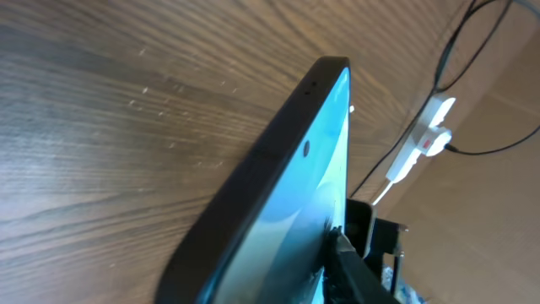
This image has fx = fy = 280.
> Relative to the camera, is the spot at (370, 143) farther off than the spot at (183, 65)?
Yes.
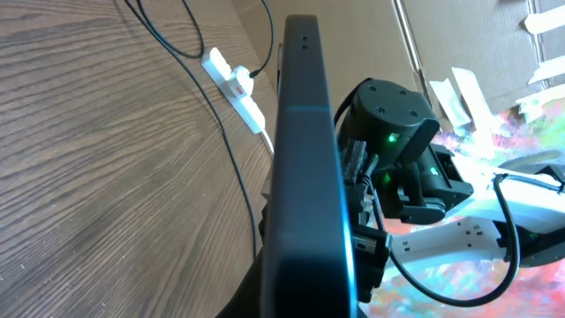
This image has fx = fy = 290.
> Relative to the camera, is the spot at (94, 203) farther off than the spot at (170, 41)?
No.
